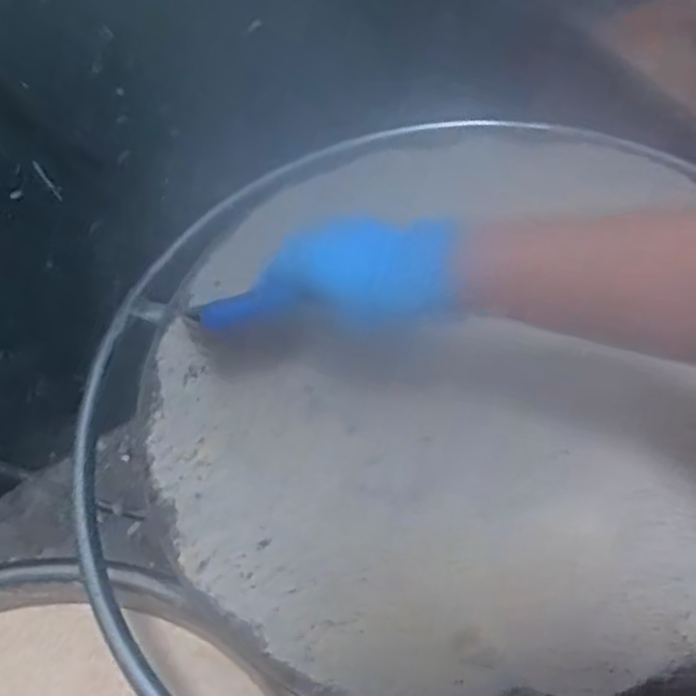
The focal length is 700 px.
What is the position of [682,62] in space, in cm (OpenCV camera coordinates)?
(36.3, -29.7, 76.3)

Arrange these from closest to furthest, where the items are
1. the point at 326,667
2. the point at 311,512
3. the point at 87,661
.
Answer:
the point at 326,667, the point at 311,512, the point at 87,661

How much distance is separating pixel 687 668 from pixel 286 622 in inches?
10.46

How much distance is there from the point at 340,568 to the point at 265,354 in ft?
0.526

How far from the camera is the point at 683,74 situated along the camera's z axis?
2.528ft

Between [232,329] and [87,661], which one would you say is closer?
[232,329]

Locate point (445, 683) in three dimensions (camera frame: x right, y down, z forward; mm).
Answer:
(63, 219, 422)

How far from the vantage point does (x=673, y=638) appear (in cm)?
42.3

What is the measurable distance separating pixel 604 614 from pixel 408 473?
0.169 m

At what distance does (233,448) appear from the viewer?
0.515 meters

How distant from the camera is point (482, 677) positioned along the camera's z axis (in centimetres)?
42.3

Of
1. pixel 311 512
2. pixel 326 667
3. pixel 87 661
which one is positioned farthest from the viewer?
pixel 87 661

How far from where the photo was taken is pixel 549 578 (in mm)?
463

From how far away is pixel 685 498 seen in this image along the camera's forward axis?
47.5 centimetres

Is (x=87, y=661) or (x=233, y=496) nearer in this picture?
(x=233, y=496)

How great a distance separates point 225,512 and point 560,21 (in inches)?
26.28

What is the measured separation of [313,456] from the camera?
0.505 metres

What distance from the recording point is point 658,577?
0.449 metres

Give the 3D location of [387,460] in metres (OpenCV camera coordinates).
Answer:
(0.031, 0.086, 0.503)

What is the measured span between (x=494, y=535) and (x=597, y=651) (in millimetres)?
106

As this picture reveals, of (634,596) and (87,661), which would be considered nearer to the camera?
(634,596)

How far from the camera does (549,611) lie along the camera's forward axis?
1.478 ft

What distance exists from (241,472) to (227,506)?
0.084 ft
